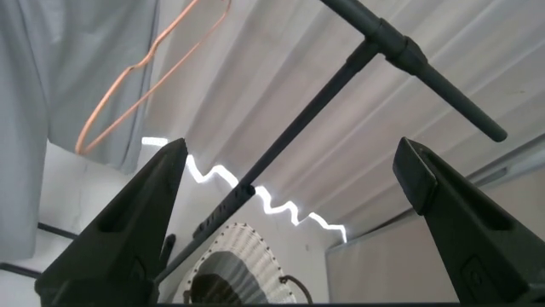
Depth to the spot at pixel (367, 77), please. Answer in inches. 41.0
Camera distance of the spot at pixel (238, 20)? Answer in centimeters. 93.2
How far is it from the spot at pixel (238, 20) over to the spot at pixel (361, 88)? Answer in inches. 20.4
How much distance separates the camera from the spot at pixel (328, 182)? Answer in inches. 56.4
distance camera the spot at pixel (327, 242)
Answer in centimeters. 170.2
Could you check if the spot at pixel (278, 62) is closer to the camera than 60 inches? Yes
